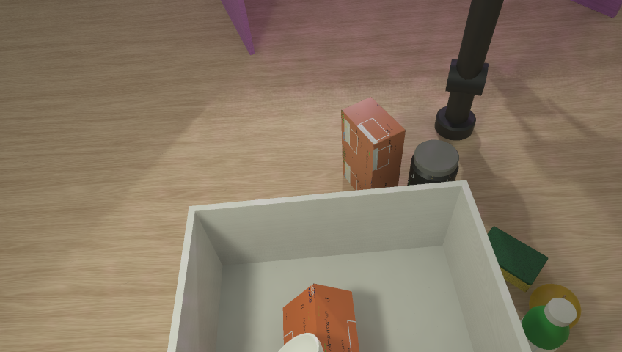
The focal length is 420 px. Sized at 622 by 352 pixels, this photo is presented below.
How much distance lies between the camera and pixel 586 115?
89.9 cm

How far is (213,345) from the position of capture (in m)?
0.63

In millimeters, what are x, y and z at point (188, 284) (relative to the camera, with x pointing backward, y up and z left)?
(-548, -140, 159)

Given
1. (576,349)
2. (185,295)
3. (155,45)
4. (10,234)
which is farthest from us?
(155,45)

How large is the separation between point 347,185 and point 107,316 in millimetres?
476

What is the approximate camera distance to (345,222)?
65.3cm

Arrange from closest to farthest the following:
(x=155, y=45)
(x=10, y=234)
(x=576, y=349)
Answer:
(x=576, y=349) < (x=10, y=234) < (x=155, y=45)

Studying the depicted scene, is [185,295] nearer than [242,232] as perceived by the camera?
Yes

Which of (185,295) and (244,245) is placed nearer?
(185,295)

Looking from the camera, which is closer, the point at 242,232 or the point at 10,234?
the point at 242,232

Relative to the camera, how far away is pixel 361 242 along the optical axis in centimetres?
70.3

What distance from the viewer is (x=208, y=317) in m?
0.62

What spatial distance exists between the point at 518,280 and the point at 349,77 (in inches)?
23.67

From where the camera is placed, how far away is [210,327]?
2.068 feet

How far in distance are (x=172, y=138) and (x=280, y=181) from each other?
28.6cm

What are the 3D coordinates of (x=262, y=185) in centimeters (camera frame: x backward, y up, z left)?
(-84.5, -2.0, 9.6)

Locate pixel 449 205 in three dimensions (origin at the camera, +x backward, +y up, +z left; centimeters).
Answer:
(-63.5, -4.4, -20.8)

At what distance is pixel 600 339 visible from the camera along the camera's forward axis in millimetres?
616

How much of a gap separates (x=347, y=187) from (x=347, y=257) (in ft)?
0.50

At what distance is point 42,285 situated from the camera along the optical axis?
74.1cm

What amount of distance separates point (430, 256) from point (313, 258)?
0.20 metres

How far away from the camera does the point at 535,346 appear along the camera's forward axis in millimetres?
529

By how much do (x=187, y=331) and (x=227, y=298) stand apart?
16.9 cm
